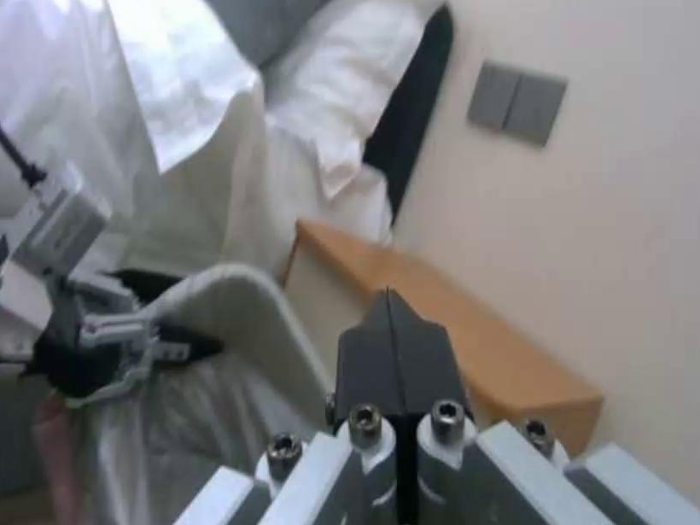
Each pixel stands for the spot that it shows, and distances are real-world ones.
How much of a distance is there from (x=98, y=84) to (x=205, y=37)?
121 millimetres

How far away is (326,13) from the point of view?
2.629 feet

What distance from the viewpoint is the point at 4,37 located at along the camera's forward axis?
1.286ft

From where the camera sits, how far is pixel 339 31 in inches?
30.97

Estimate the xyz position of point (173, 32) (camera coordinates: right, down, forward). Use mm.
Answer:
(-185, -181, 442)

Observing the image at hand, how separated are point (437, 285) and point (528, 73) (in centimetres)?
34.5

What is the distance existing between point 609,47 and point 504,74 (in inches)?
7.09

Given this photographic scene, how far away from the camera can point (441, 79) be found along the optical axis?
90.4 cm

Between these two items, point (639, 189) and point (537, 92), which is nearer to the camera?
point (639, 189)

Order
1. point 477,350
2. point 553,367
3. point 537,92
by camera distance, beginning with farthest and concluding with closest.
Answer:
point 537,92
point 553,367
point 477,350

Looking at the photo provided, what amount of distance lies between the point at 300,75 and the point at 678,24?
0.605 m

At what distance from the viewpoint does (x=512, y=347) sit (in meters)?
0.607

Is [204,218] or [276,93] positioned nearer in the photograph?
[204,218]

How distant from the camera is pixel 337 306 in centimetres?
57.1

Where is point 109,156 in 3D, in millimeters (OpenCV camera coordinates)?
(-266, -88, 464)

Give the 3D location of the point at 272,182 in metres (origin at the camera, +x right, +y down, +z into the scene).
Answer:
(-0.126, -0.097, 0.682)

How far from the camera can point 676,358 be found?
579mm

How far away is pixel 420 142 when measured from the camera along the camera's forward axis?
3.053ft

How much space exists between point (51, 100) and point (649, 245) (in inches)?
30.70

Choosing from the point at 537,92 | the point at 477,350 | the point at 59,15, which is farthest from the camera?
the point at 537,92

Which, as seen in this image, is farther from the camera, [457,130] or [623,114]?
[457,130]

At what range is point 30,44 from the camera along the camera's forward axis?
0.405 m

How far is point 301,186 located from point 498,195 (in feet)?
1.228
